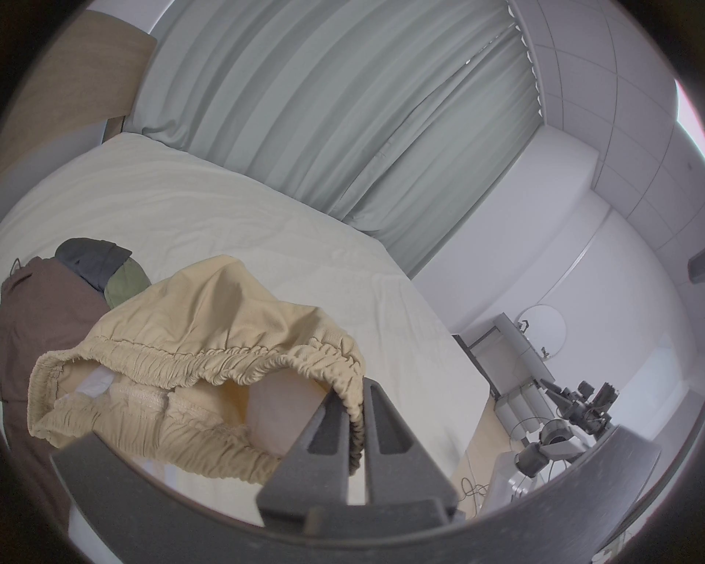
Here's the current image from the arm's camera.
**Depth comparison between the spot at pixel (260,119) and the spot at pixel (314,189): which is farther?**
the spot at pixel (314,189)

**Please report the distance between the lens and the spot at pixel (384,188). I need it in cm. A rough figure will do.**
132 cm

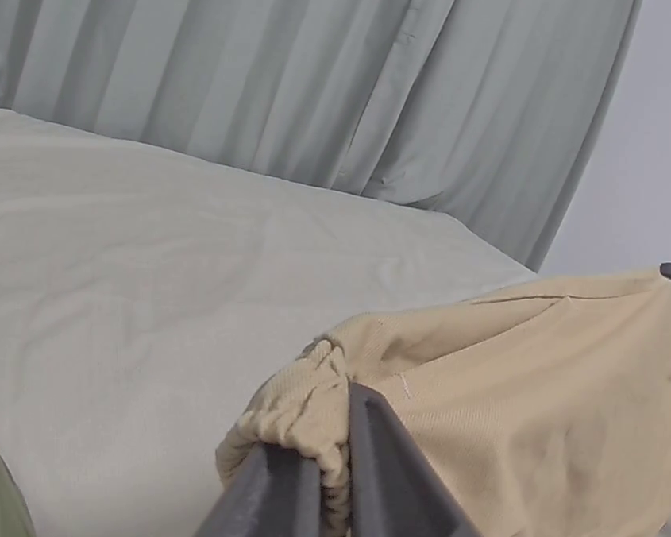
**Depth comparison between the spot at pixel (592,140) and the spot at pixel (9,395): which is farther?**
the spot at pixel (592,140)

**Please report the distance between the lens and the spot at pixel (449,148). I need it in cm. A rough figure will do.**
146 cm

